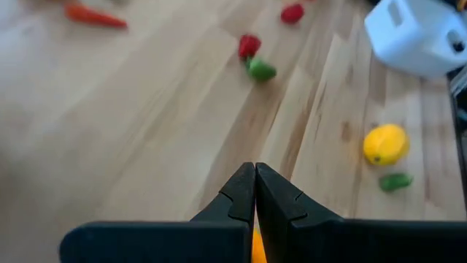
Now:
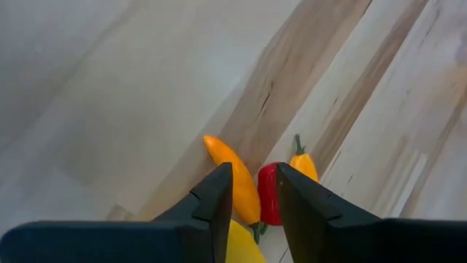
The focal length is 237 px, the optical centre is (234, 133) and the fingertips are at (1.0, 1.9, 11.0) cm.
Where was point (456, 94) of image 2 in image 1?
[355, 162]
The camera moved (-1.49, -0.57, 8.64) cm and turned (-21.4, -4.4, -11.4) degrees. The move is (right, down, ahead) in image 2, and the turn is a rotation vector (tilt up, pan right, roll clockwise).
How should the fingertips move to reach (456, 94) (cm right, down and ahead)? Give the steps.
Same point in image 1: (355, 162)
Lens distortion: small
Without the rotation = (355, 162) rotated by (21.4, 4.4, 11.4) degrees = (380, 99)
Shift in x = 380 - 456 = -76 px
Pixels from centre = 380 - 234 = 146 px
Depth = (focal length * move right - pixels from centre * move ahead) / shift = (237 * (-1.49) - 146 * 8.64) / (-76) = (-353.13 - 1261.44) / (-76) = -1614.57 / (-76) = 21.2 cm
Right of the camera ≈ 20.1 cm
Down from the camera ≈ -3.5 cm
From the fingertips = (right, down, depth) - fingertips = (20.1, -3.5, 21.2) - (1.0, 1.9, 11.0) = (19.1, -5.4, 10.2) cm
Between the fingers? no
